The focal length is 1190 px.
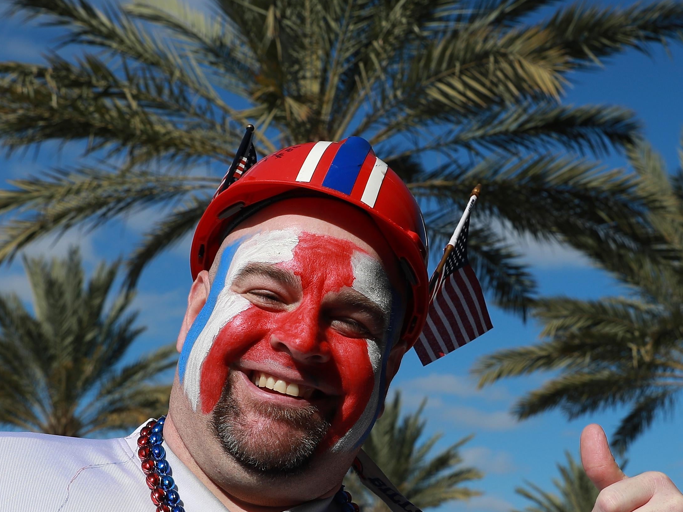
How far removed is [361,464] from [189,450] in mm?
413

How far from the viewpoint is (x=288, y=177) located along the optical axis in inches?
91.8

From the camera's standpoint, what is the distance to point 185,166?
33.8 ft

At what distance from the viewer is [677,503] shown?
168cm

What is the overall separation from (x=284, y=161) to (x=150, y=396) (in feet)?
47.1

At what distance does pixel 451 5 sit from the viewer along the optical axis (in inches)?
382

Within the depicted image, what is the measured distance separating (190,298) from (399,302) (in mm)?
437

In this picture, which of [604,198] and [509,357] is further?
[509,357]

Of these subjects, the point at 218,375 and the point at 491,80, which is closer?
the point at 218,375

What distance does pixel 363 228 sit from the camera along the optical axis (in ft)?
7.62

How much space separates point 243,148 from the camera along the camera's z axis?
2.50 metres

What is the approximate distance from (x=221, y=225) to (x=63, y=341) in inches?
613

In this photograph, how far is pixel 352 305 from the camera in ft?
7.41

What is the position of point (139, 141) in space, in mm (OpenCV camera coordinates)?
(-1618, -924, 9740)

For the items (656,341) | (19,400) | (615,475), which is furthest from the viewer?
(19,400)

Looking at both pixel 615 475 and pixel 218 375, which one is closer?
pixel 615 475

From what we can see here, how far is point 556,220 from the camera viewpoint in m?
10.3

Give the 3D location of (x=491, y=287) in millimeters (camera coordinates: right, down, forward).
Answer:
(1444, 306, 11397)

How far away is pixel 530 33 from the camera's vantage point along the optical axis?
30.8ft

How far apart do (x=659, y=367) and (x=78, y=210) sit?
8.00 metres

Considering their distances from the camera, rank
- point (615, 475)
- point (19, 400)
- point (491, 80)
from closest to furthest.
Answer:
point (615, 475) < point (491, 80) < point (19, 400)

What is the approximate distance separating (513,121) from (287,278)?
8190 millimetres

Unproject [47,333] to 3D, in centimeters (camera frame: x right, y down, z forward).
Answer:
(-421, 112, 1754)
